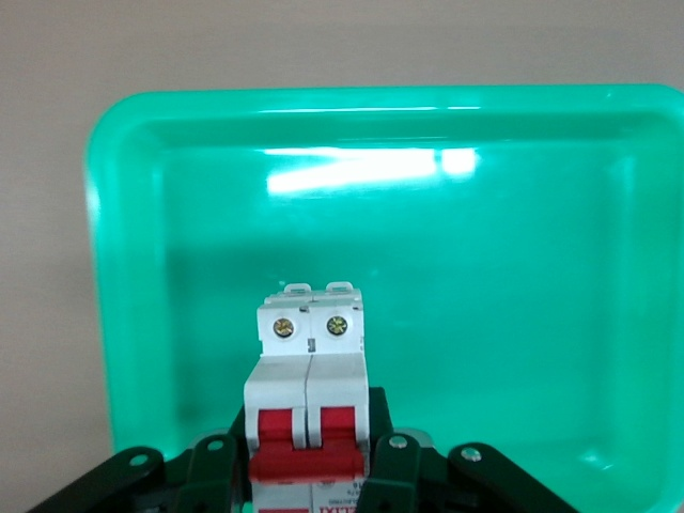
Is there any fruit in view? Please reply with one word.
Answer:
No
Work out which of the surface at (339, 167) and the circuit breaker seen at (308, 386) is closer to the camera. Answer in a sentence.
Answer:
The circuit breaker seen at (308, 386) is closer.
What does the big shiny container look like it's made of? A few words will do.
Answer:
Glossy molded plastic
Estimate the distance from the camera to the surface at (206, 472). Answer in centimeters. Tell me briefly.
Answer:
About 10.3 centimetres from the camera.
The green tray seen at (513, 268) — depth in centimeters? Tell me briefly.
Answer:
25.1 centimetres from the camera.
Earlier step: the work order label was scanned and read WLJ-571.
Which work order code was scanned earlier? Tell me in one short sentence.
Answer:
The scanned work order code was WLJ-571.
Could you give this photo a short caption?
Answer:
Gripper holding a breaker over a green tray
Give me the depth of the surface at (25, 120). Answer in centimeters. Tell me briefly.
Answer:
Depth: 22.7 centimetres.
